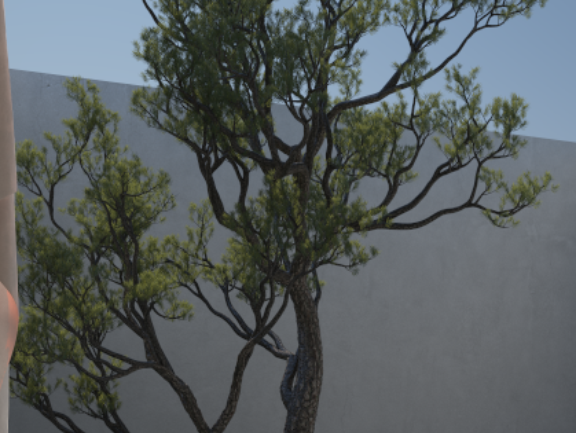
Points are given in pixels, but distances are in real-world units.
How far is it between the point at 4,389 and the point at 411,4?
386 cm

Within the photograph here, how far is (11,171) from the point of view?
229 cm

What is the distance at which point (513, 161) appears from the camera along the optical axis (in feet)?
32.3

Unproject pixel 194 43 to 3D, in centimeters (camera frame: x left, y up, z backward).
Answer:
(39, 73, -550)

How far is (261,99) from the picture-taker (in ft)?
18.3

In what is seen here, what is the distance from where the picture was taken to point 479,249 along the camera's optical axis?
973 cm

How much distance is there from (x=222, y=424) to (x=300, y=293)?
0.80 m

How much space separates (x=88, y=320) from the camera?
214 inches

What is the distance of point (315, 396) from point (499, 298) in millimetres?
3832

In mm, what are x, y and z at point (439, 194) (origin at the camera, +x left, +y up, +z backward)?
(-1195, 177, -9683)

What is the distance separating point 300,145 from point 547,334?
5.04 meters

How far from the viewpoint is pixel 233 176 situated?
9307 millimetres

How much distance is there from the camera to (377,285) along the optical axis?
951 centimetres

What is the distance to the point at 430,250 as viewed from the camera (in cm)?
963

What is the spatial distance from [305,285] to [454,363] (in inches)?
139

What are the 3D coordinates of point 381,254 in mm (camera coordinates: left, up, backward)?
(-728, -296, -9538)

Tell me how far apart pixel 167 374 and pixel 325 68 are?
1.68 meters

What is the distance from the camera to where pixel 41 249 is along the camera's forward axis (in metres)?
5.07
